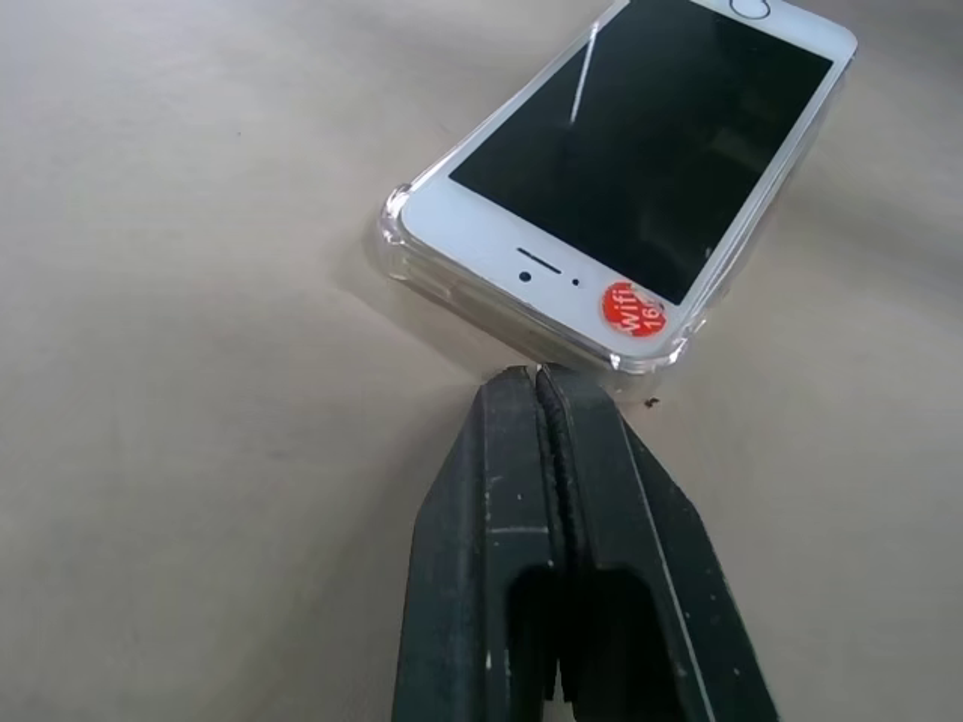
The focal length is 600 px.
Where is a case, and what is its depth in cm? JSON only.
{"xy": [407, 259], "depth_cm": 11.1}
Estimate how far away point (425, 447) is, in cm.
9.8
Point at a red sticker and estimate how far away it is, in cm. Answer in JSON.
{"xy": [629, 312], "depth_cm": 10.5}
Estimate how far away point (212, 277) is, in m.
0.110
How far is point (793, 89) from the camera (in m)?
0.140
